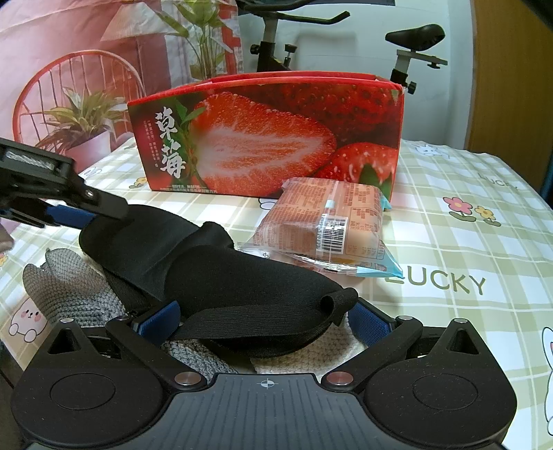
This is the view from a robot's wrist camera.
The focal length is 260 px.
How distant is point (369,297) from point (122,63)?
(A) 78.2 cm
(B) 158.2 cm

(A)

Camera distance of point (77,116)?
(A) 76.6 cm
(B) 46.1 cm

(B)

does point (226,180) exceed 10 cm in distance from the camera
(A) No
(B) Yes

(B)

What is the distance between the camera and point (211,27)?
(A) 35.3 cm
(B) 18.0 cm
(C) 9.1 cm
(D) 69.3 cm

(D)

